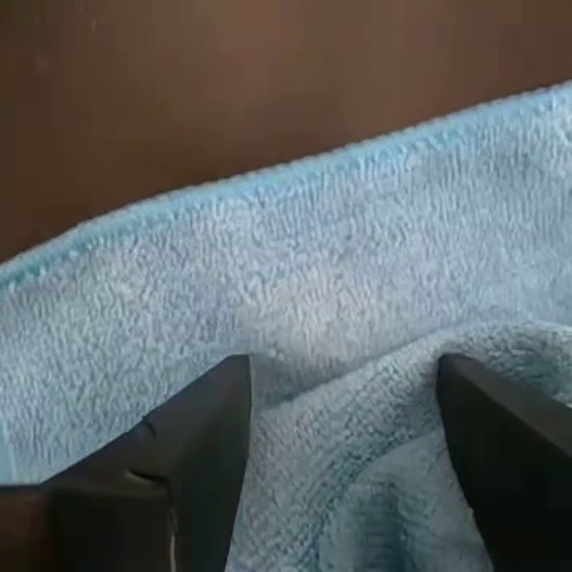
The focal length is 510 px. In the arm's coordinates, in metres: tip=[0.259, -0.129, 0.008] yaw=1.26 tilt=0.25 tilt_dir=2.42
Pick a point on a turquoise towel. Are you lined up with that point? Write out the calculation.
Turquoise towel: at (421, 239)
Going straight down, the gripper lands at: (346, 377)
Offset right in the image ≈ 0.017 m
Offset up in the image ≈ 0.029 m
Image right, in the arm's axes = (cos(yaw), sin(yaw)) = (cos(1.26), sin(1.26)) = (0.306, 0.952)
Image up, in the arm's axes = (-sin(yaw), cos(yaw)) = (-0.952, 0.306)
Move = offset right × image right + offset up × image up = 0.017 × (0.306, 0.952) + 0.029 × (-0.952, 0.306) = (-0.022, 0.025) m
New position = tip + move = (0.259, -0.129) + (-0.022, 0.025) = (0.237, -0.104) m
Distance to move = √((-0.022)² + 0.025²) = 0.033 m
Lined up (within 0.02 m)? 0.033 ≥ 0.02, so no
